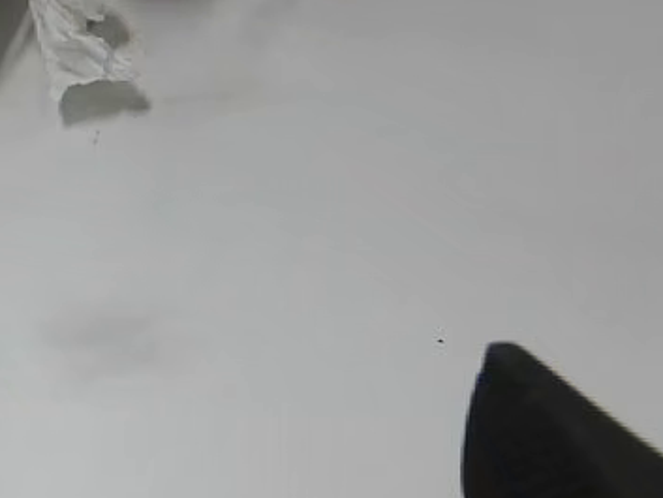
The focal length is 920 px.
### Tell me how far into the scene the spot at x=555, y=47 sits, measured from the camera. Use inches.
Around 20.1 inches.

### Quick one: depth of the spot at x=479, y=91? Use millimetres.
Estimated at 490 millimetres.

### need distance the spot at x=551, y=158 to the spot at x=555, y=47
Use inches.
3.1 inches or so.

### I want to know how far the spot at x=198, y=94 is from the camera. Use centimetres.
Depth: 47.9 centimetres.

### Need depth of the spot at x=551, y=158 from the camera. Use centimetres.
I'd estimate 46.6 centimetres.

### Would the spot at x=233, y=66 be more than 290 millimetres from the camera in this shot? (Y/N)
Y.

